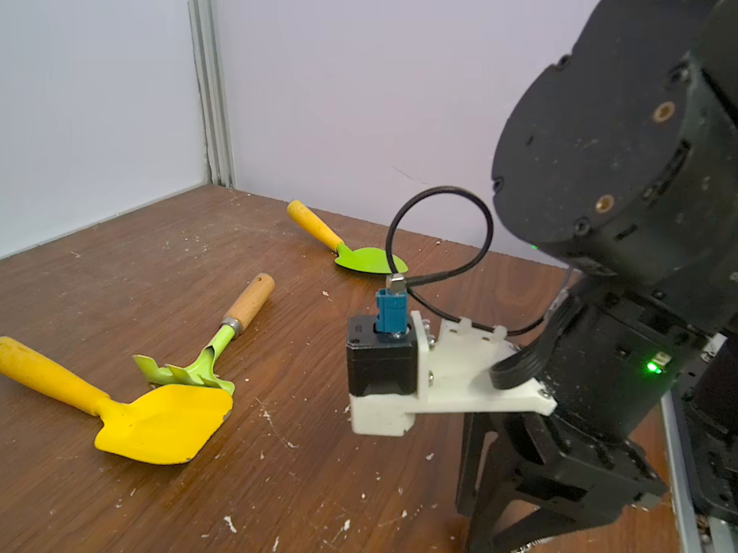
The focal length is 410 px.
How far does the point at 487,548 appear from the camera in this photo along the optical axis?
0.212 metres

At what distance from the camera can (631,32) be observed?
0.418ft

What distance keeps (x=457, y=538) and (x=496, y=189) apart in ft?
0.632

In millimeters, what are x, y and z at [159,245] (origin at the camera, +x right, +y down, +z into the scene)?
(-267, -33, 533)

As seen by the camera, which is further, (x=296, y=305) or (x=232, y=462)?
(x=296, y=305)

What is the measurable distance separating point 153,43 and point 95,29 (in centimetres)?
8.8

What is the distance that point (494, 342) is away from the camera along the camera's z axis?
205 mm

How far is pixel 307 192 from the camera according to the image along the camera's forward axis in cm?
77.1

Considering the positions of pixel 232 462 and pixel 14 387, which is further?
pixel 14 387

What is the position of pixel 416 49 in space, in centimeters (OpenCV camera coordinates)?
(6.6, -28.9, 62.2)

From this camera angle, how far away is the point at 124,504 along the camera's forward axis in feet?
0.782

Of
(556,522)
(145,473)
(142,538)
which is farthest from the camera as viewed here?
(145,473)

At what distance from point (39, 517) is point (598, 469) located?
306 millimetres

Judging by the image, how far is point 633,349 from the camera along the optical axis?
170mm

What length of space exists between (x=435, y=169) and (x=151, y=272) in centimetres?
42.6

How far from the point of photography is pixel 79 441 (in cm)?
27.5

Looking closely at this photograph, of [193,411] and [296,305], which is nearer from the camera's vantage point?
[193,411]

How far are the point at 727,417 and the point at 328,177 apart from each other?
611mm

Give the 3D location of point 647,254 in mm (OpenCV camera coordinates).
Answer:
(85, -5, 129)

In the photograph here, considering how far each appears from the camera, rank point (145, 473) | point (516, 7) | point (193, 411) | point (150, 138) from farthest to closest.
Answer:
point (150, 138), point (516, 7), point (193, 411), point (145, 473)

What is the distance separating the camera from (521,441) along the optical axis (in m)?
0.193

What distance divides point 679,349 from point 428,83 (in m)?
0.542

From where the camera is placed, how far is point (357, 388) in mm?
188
